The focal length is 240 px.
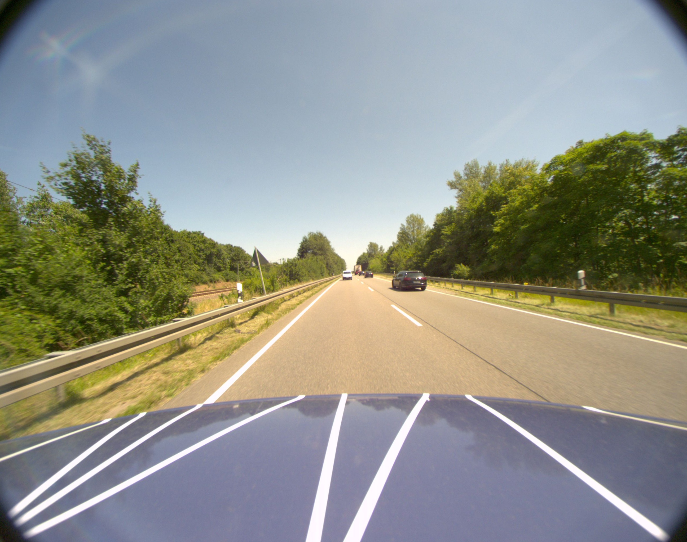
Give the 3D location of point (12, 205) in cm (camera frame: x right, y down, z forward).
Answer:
(-4331, -884, 3140)

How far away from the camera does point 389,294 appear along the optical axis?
15.8 metres

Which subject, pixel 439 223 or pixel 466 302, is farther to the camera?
pixel 439 223

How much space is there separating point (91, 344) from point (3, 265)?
236 centimetres

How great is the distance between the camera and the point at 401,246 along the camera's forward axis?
77.6 m

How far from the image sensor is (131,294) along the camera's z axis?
739cm

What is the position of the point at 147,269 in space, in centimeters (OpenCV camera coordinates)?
(-595, -14, 725)

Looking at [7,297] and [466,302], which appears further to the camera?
[466,302]

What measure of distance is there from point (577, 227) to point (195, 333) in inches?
776

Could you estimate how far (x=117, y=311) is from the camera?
20.9ft

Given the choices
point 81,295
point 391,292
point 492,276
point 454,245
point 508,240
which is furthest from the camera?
point 454,245

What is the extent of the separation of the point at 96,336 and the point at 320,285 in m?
21.9

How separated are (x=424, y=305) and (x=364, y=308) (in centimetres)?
284

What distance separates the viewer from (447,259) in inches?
1281

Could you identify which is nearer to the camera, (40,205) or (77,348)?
(77,348)

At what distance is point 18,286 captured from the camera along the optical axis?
20.1 ft

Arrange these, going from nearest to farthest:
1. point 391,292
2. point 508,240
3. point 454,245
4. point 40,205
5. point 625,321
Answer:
point 625,321, point 391,292, point 508,240, point 454,245, point 40,205

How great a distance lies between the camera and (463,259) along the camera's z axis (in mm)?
29608

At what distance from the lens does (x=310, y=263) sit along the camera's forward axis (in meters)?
43.9

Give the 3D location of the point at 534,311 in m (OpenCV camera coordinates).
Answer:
(6.51, 1.30, 8.27)

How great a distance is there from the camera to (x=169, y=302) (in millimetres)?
7476

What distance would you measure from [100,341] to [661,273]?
915 inches

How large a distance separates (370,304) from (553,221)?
17938mm
